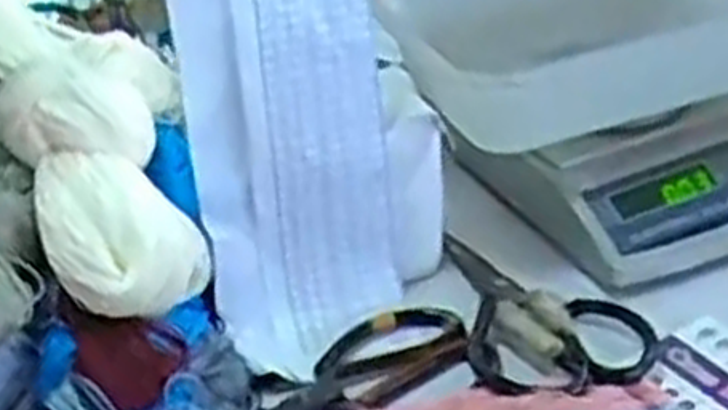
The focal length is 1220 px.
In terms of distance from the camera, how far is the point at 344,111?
0.751 m

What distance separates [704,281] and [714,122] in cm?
12.2

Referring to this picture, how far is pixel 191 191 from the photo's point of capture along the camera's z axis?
2.411 feet

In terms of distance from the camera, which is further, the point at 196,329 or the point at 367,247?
the point at 367,247

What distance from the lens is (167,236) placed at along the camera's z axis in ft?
2.186

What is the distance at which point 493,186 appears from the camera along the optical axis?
0.887 m

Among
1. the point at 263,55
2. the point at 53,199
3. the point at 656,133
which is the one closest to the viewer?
the point at 53,199

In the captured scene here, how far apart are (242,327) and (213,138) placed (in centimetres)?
11.8

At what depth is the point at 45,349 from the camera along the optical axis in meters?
0.679

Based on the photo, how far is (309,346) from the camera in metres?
0.763

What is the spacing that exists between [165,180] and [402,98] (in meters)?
0.160

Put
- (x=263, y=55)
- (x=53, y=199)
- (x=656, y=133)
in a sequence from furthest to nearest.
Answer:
(x=656, y=133), (x=263, y=55), (x=53, y=199)

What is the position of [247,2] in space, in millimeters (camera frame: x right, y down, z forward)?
(-67, -116, 705)

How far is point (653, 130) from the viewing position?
2.670ft

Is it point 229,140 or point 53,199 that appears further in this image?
point 229,140

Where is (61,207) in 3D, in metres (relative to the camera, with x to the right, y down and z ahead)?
(-0.157, 0.001, 0.646)

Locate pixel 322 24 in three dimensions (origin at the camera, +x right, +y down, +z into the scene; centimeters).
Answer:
(-2.5, -10.7, 72.4)

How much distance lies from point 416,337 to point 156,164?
0.190m

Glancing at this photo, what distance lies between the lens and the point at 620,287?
29.98 inches

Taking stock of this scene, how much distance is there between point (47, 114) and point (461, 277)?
0.933 feet

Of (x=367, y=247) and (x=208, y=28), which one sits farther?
(x=367, y=247)

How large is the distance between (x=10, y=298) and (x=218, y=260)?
0.487ft

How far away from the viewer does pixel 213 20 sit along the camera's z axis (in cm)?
70.4
